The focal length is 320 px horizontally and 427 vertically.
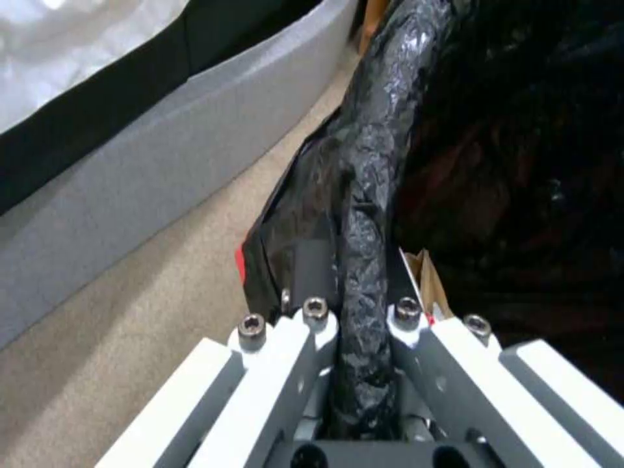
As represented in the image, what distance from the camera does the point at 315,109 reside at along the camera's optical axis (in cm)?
86.3

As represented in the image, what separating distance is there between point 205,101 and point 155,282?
0.246 metres

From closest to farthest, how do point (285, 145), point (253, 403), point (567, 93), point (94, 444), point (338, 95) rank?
point (253, 403) → point (567, 93) → point (94, 444) → point (285, 145) → point (338, 95)

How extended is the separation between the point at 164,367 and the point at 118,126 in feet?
0.877

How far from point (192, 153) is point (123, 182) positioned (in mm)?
123

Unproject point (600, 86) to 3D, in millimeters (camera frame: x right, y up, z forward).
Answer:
(156, 60, 171)

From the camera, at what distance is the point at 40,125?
1.093 ft

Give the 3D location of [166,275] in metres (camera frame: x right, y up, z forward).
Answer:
(-0.253, -0.055, 0.548)

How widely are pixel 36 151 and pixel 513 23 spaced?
1.454 ft

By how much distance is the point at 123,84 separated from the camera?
0.412 metres

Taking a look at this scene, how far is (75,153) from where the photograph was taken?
38.9cm

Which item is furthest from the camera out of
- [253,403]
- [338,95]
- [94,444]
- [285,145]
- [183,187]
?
[338,95]

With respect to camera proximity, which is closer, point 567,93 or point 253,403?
point 253,403

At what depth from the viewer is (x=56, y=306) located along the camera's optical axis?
48.2 centimetres

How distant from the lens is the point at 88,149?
406mm

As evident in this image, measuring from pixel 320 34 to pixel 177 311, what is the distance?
0.557m

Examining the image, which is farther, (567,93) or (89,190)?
(89,190)

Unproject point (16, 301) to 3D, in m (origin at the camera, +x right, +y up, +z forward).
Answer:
(-0.402, -0.070, 0.427)

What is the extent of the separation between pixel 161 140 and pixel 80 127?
0.405 feet

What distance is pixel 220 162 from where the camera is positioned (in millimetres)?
626

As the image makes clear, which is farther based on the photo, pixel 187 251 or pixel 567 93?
pixel 187 251

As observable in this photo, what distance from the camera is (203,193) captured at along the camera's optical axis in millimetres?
629

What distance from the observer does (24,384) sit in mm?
431
